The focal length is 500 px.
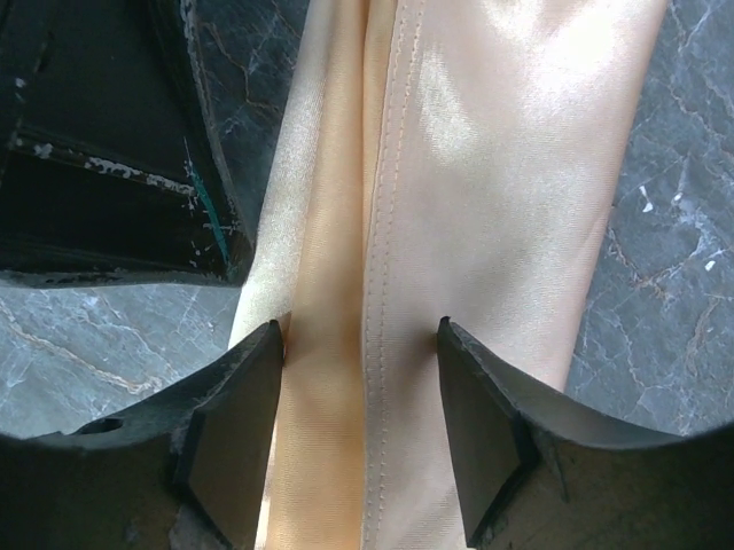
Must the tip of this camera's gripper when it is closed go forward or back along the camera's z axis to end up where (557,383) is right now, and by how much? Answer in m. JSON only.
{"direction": "forward", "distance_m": 0.020}

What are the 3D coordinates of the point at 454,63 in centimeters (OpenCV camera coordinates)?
(2.5, -6.0, 14.1)

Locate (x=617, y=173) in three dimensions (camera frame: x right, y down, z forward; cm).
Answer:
(7.9, -3.2, 15.7)

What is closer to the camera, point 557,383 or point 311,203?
point 311,203

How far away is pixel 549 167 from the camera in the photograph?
151 mm

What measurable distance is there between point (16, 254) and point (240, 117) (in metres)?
0.080

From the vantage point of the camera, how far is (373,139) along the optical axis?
0.467 feet

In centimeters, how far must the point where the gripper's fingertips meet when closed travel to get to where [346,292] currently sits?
1.3

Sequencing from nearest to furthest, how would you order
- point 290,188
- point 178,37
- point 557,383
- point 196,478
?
point 196,478 → point 178,37 → point 290,188 → point 557,383

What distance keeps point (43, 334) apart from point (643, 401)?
8.27 inches

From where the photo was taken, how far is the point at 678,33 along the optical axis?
0.152 m

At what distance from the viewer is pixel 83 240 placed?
10.2cm

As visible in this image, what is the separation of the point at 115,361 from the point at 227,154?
0.080 m

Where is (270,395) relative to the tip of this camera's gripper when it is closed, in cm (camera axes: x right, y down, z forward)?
(-2.2, 1.3, -2.5)

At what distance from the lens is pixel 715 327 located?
0.571 ft

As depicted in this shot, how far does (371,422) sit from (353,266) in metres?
0.049

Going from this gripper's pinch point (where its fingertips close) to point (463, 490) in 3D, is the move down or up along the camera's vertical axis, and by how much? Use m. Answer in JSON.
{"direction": "down", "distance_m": 0.031}

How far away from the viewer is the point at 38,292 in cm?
16.0

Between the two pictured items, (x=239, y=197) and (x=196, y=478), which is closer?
(x=196, y=478)

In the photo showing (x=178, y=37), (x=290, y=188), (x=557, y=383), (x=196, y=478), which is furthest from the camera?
(x=557, y=383)

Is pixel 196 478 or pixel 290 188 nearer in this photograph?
pixel 196 478

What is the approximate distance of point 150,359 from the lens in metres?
0.166

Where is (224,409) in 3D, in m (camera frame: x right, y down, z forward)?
(-0.025, 0.023, 0.085)

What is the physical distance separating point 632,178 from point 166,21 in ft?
0.468

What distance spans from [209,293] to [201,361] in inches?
0.95

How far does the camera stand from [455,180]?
149 mm

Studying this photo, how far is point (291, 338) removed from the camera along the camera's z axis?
0.152 meters
